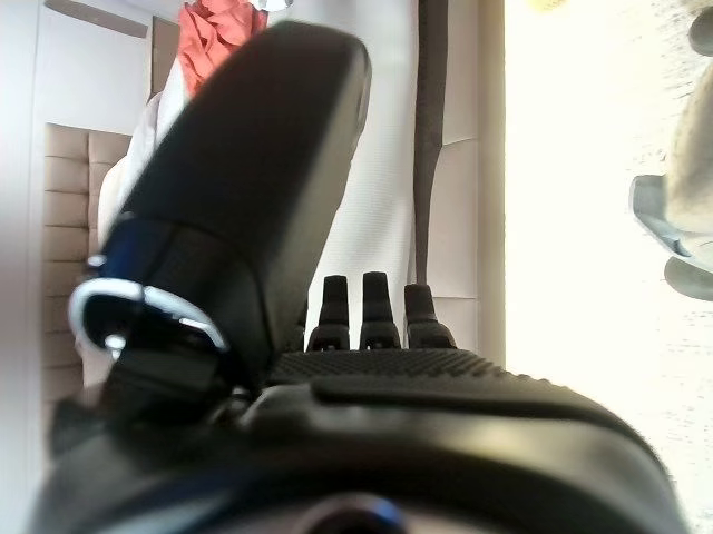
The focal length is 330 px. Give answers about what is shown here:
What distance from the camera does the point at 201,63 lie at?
51.8cm

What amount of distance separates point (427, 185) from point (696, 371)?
43.9cm

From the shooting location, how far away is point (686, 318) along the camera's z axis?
0.454 meters

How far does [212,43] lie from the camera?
19.44 inches

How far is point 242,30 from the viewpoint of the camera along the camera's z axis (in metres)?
0.468

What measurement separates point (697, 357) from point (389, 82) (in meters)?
0.555

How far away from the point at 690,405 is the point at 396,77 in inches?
23.46

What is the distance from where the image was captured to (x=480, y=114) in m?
0.479

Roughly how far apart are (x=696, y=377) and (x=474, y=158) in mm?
420

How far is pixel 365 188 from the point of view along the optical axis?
0.443 meters

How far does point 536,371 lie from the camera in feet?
1.989

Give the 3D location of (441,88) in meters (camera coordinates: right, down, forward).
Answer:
(0.157, -0.249, 0.475)

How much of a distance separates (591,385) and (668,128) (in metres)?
0.403

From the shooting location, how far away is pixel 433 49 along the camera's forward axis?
0.474 meters

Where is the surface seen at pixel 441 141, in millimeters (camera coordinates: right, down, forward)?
(158, -175, 477)

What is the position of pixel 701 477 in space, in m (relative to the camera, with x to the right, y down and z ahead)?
(0.493, 0.284, 0.429)

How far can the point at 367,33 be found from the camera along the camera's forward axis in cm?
45.3
